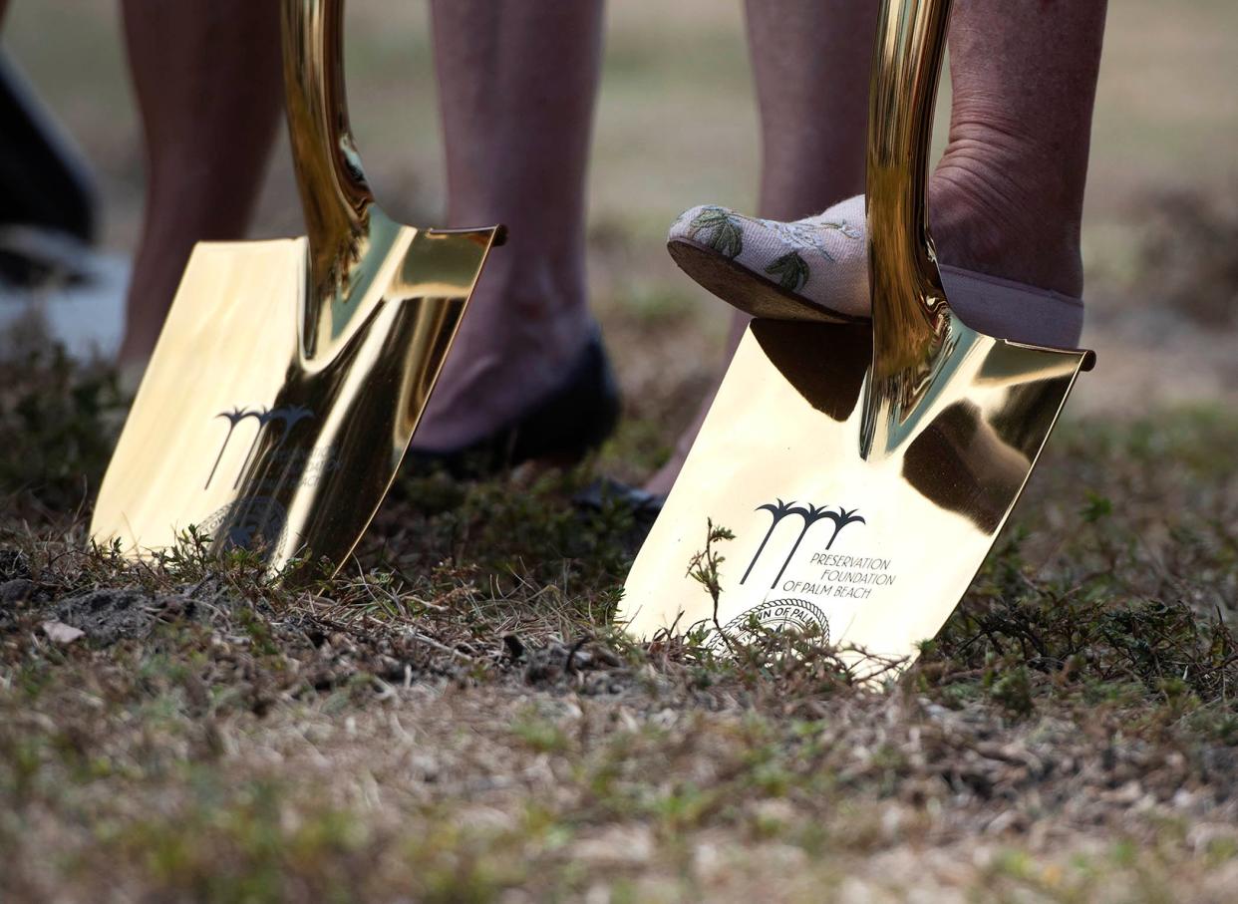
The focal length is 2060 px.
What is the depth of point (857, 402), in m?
1.071
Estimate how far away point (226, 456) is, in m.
1.165
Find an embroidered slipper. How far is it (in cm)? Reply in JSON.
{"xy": [842, 274], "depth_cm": 107.6}
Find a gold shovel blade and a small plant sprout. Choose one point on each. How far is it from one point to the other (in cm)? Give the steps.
Gold shovel blade: at (845, 499), depth ≈ 104.1 cm
Small plant sprout: at (712, 570), depth ≈ 101.9 cm
Gap across the image ≈ 7.7 cm
Depth gap = 104.1 - 101.9 = 2.2 cm
Total distance = √(gap across the image² + depth gap²) = √(7.7² + 2.2²) = 8.0 cm
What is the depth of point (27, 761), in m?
0.820
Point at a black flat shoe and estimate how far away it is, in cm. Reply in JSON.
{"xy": [542, 425], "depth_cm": 137.6}
